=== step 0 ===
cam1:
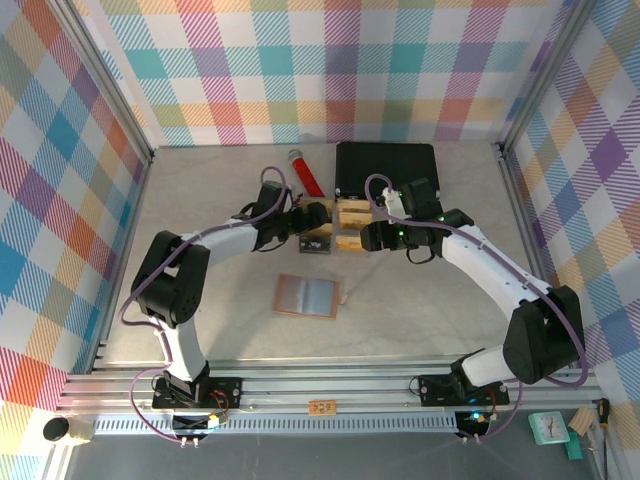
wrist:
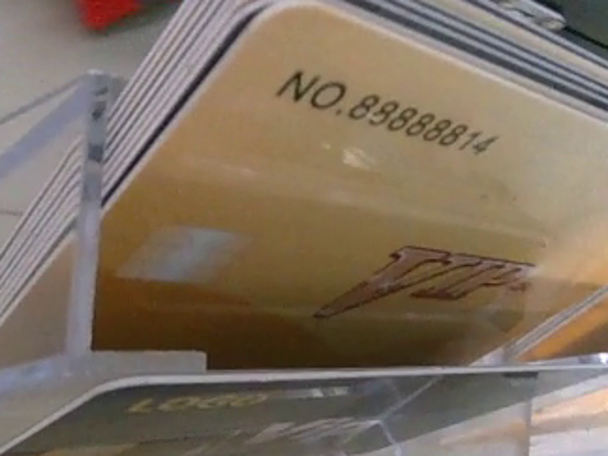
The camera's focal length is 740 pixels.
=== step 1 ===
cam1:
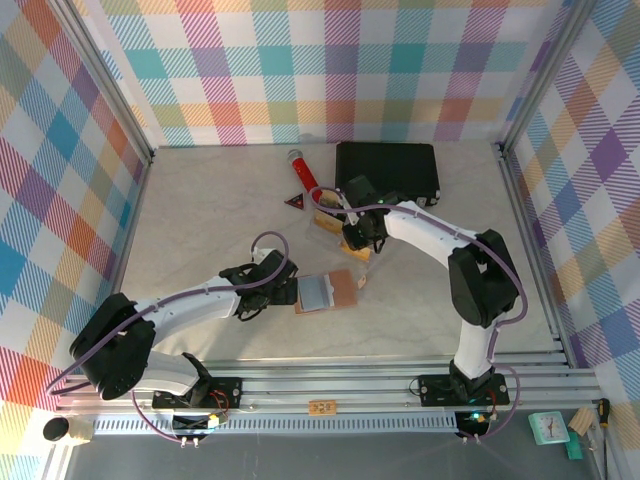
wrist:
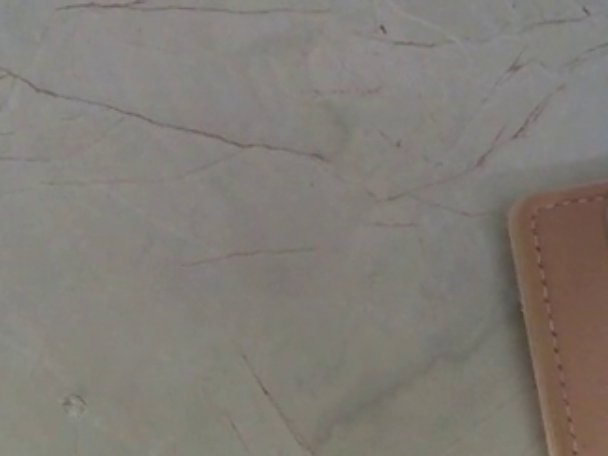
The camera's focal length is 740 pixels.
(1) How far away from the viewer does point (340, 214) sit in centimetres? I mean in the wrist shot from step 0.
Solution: 8.3 cm
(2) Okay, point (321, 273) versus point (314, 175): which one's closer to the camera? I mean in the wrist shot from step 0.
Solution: point (314, 175)
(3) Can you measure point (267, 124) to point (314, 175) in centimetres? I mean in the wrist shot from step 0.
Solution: 1.1 cm
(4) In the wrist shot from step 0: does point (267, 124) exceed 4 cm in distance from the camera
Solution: yes
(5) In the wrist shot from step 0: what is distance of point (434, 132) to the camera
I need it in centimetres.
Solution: 7.4 cm
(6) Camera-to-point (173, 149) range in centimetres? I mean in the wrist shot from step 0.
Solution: 6.4 cm
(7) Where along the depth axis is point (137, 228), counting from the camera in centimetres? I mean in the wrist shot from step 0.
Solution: 7.3 cm
